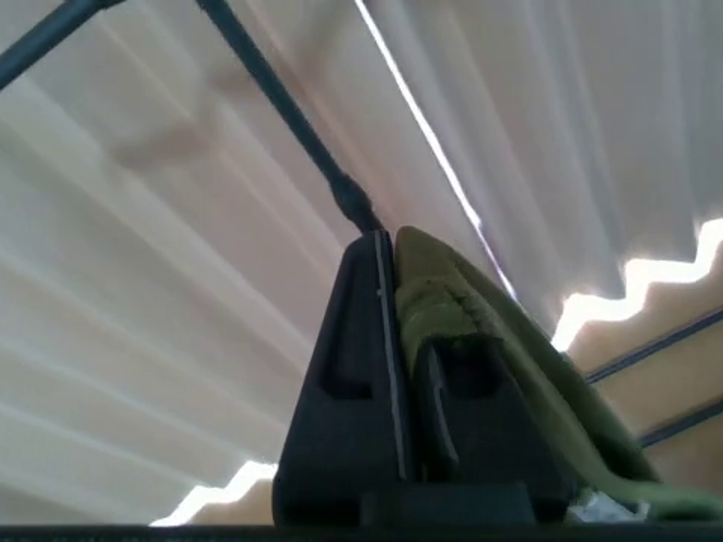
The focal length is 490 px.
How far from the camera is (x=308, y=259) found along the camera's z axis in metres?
0.942

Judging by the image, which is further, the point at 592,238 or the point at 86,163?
the point at 592,238

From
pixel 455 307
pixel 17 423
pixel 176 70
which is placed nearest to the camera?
pixel 455 307

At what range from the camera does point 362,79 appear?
2.339 ft

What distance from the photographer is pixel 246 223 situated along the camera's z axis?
2.762 ft

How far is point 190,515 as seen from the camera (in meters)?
1.478

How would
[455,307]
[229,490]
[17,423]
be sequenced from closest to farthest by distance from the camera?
[455,307] → [17,423] → [229,490]

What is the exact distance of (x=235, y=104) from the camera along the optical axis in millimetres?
679

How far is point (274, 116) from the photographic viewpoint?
0.723 metres

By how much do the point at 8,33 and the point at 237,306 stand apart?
1.814 feet

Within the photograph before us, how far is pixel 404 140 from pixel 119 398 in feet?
2.616

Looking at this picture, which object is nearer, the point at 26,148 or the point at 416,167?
the point at 26,148

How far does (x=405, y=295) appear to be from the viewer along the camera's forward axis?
94mm

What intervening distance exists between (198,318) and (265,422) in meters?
0.411

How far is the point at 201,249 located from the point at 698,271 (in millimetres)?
1087

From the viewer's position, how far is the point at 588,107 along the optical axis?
850mm

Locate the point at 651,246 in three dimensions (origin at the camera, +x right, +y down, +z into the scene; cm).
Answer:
(64.6, -5.7, 112.3)

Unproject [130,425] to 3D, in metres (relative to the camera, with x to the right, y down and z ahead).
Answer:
(-0.527, 0.350, 1.126)

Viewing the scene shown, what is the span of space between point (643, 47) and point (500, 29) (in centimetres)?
24.5

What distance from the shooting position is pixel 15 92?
62.1 cm

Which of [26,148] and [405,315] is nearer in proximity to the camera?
[405,315]

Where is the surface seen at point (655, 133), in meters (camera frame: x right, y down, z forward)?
(0.521, -0.245, 0.890)

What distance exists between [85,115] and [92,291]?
1.079ft
